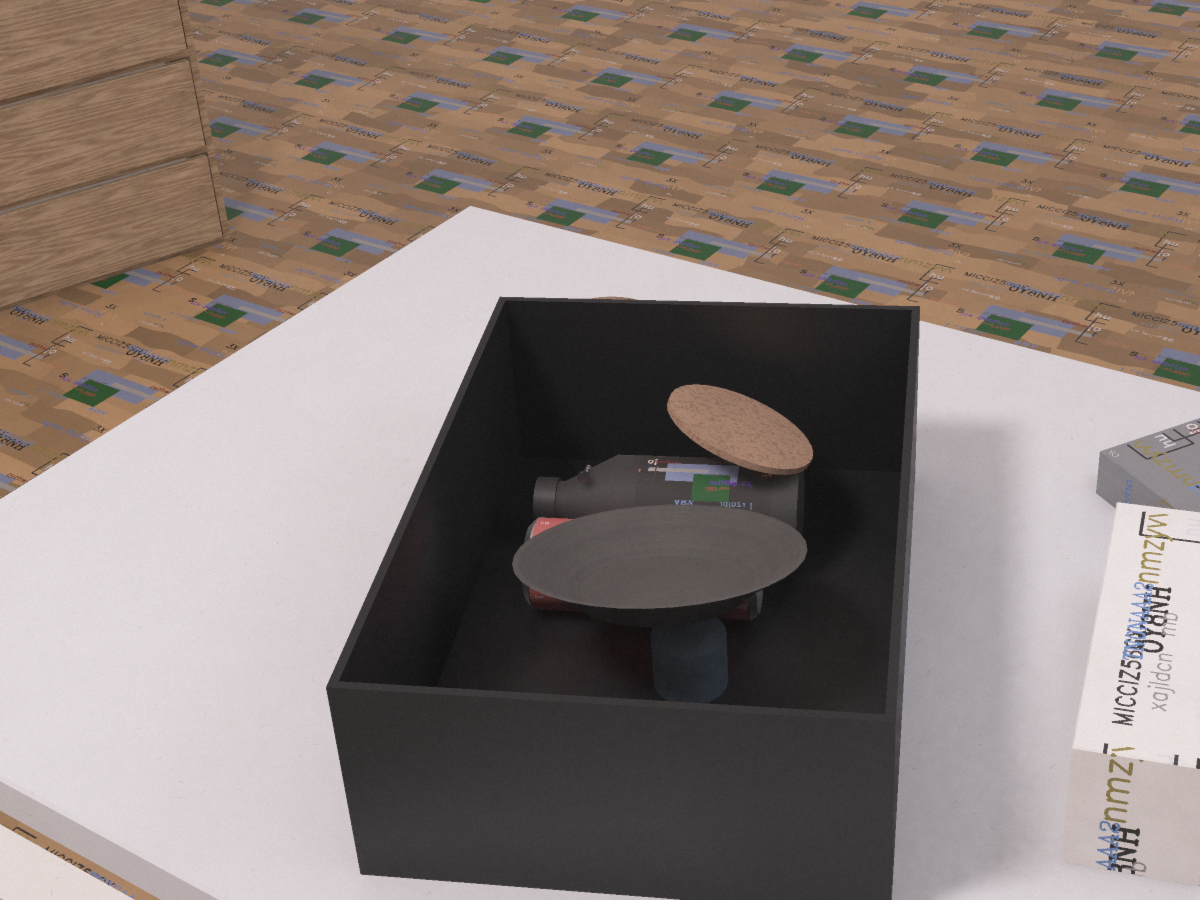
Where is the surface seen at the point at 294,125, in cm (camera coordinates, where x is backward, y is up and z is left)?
(-338.6, 57.9, 54.5)

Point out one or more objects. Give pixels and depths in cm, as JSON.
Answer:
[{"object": "coaster", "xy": [740, 429], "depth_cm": 111.0}, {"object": "cylinder", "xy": [690, 661], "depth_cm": 101.0}]

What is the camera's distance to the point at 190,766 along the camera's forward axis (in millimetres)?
1015

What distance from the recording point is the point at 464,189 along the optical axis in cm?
310.9

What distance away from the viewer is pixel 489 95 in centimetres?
344.5

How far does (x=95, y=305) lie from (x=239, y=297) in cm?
21.8

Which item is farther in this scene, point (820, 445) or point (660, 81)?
point (660, 81)

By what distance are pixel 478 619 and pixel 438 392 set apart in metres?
0.270

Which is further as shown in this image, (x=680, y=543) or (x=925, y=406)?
(x=925, y=406)

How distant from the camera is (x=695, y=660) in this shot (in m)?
1.010

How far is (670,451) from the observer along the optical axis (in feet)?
4.015

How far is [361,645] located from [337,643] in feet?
0.625

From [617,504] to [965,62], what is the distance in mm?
2520

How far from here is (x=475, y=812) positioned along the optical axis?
2.961 feet

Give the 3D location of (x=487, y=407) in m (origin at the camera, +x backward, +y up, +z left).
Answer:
(-1.147, 0.026, 0.068)

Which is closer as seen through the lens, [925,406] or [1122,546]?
[1122,546]

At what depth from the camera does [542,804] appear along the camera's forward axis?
0.892 meters

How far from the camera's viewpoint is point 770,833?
878 millimetres
